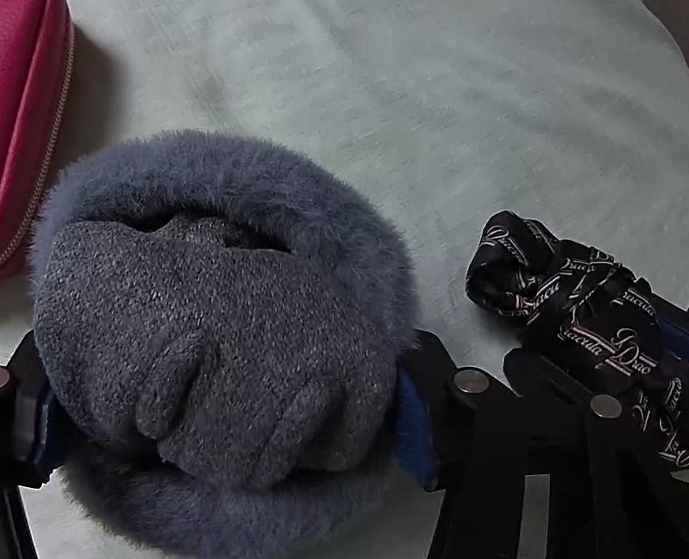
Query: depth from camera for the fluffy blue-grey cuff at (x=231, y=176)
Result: ~0.084m
